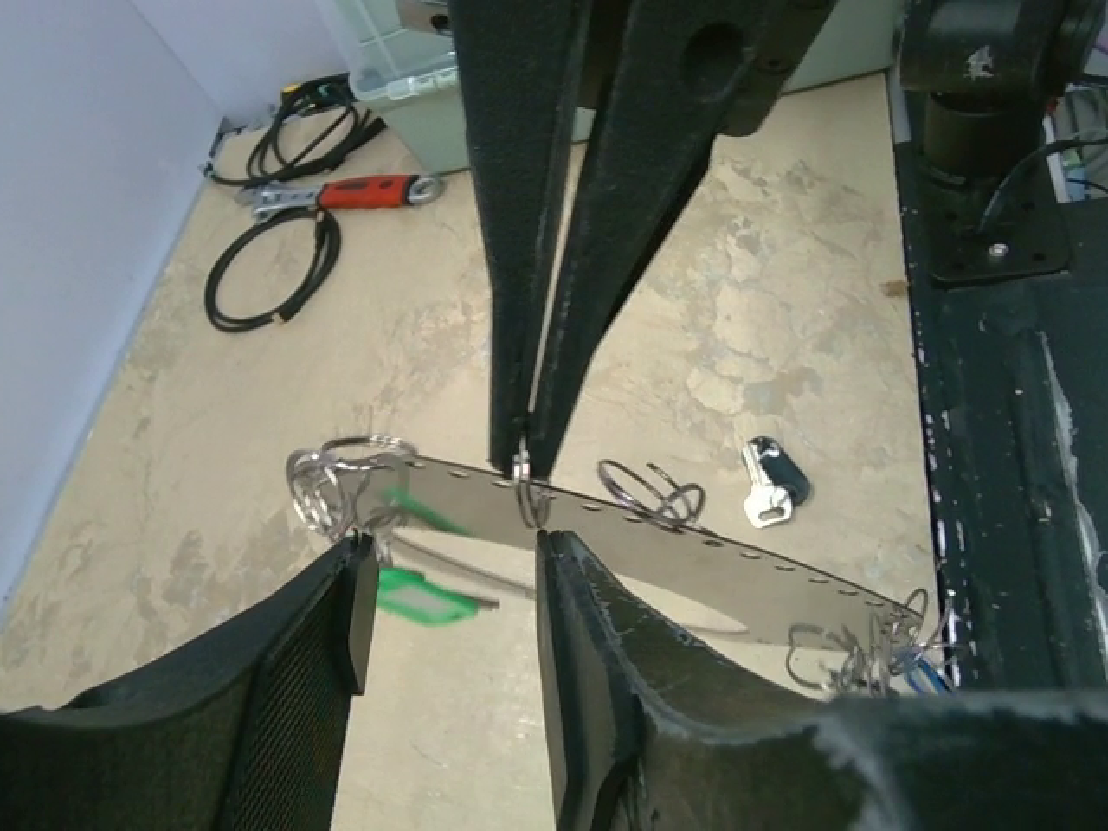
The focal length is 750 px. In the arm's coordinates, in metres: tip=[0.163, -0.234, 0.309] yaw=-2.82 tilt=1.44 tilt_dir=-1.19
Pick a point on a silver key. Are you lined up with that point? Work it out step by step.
Silver key: pixel (766, 506)
Going straight down, the gripper lands at: (716, 766)
Offset right in the picture ≈ 0.050 m
Offset up in the picture ≈ 0.135 m
Picture right, in the arm's axes = (cos(yaw), sin(yaw)) = (cos(-2.82), sin(-2.82)) = (-0.949, -0.316)
Picture up, in the arm's axes = (-sin(yaw), cos(yaw)) = (0.316, -0.949)
Move = offset right × picture right + offset up × picture up = 0.050 × (-0.949, -0.316) + 0.135 × (0.316, -0.949) = (-0.005, -0.144) m
New position = tip + move = (0.163, -0.234) + (-0.005, -0.144) = (0.158, -0.378) m
Length of the move = √((-0.005)² + (-0.144)²) = 0.144 m
Lined up (within 0.02 m)? 0.144 ≥ 0.02, so no
